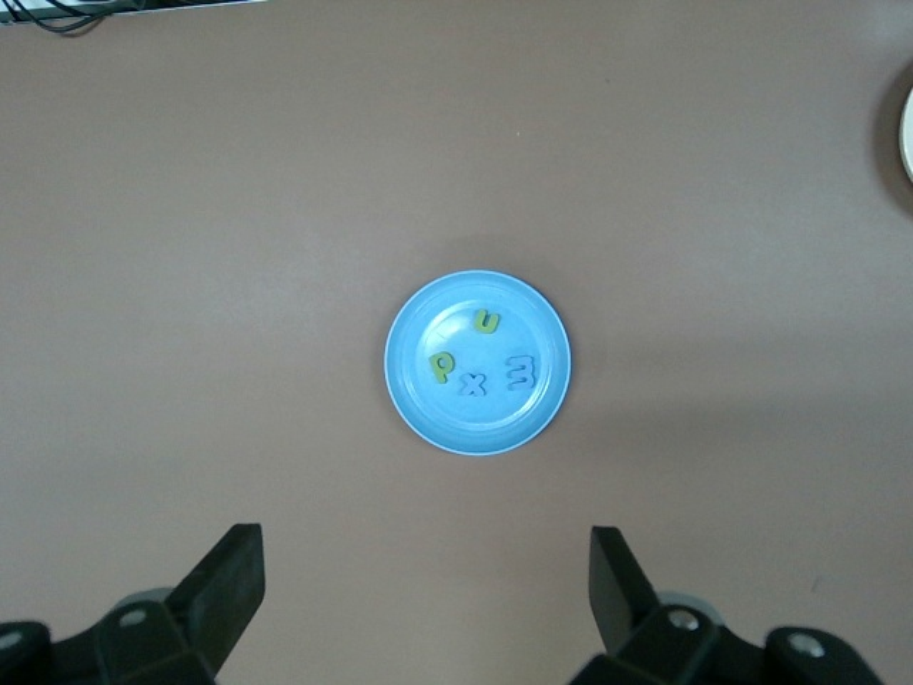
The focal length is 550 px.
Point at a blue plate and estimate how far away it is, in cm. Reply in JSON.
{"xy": [477, 357], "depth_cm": 61.4}
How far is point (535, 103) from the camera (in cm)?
59.9
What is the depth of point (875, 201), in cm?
58.8
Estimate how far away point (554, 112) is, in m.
0.599
